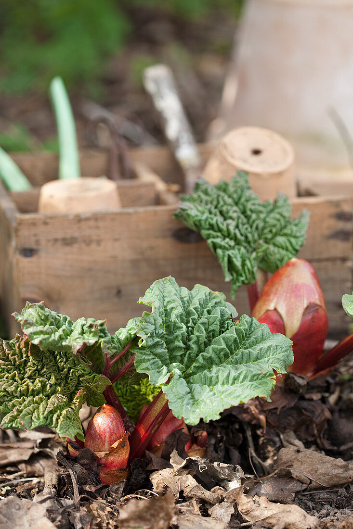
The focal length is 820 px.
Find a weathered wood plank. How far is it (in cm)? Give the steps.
Position in the image: (141, 262)
Endpoints: (19, 262), (348, 259)
Size in pixels = √((348 − 19)² + (262 − 259)²) = 329 px
True size ≈ 35.7 cm
Distance from the camera = focal length × true size / size in pixels = 820 × 35.7 / 329 = 89.0 cm
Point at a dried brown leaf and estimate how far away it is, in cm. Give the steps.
Position in the image: (209, 471)
Endpoints: (170, 460), (241, 480)
Size in pixels = √((241 − 170)² + (480 − 460)²) = 74 px
True size ≈ 6.2 cm
Distance from the camera = focal length × true size / size in pixels = 820 × 6.2 / 74 = 68.7 cm
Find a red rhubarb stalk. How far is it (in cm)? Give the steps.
Position in the image: (148, 426)
Endpoints: (128, 462), (164, 395)
Size in pixels = √((164 − 128)² + (462 − 395)²) = 76 px
True size ≈ 6.5 cm
Distance from the camera = focal length × true size / size in pixels = 820 × 6.5 / 76 = 70.1 cm
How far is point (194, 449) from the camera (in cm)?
72.5
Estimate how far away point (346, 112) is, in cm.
116.7
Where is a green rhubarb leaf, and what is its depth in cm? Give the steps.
Position in the image: (205, 352)
Endpoints: (142, 317), (272, 386)
Size in pixels = √((272 − 142)² + (386 − 317)²) = 147 px
True size ≈ 12.2 cm
Distance from the camera = focal length × true size / size in pixels = 820 × 12.2 / 147 = 68.1 cm
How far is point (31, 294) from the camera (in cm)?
86.7
